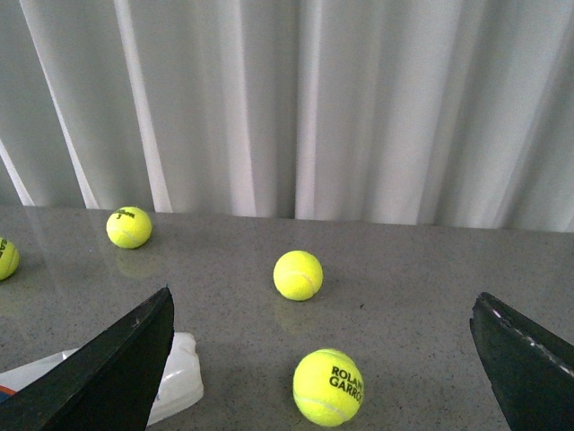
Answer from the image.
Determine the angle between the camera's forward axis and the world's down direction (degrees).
61
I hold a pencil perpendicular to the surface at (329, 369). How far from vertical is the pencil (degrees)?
6
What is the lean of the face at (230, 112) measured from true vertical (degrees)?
5
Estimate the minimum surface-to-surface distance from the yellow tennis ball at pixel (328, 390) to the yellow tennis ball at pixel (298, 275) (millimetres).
121
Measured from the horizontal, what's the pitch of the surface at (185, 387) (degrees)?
84
